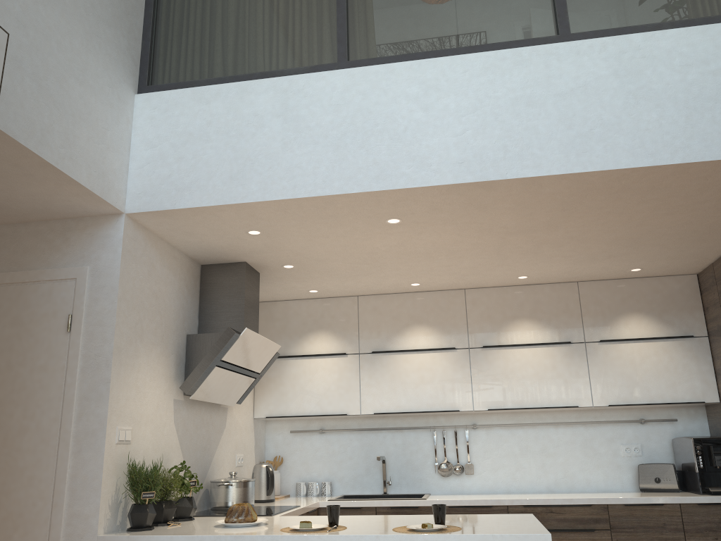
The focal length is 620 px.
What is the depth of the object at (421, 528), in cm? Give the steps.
Edges: (406, 525), (446, 528)
Actual size ~ 17.3 cm
Size in the image = sqrt((446 - 406)**2 + (528 - 525)**2) = 40 px
Depth = focal length * actual size / size in the image = 620 * 17.3 / 40 = 268.1 cm
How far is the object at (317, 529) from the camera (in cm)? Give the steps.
Edges: (280, 530), (346, 529)
Actual size ~ 30.2 cm
Size in the image = sqrt((346 - 280)**2 + (530 - 529)**2) = 66 px
Depth = focal length * actual size / size in the image = 620 * 30.2 / 66 = 283.7 cm
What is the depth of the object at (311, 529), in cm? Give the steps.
Edges: (290, 529), (329, 528)
Actual size ~ 17.5 cm
Size in the image = sqrt((329 - 290)**2 + (529 - 528)**2) = 39 px
Depth = focal length * actual size / size in the image = 620 * 17.5 / 39 = 278.2 cm
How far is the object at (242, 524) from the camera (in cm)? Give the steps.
Edges: (217, 523), (267, 523)
Actual size ~ 24.8 cm
Size in the image = 267 - 217 = 50 px
Depth = focal length * actual size / size in the image = 620 * 24.8 / 50 = 307.5 cm
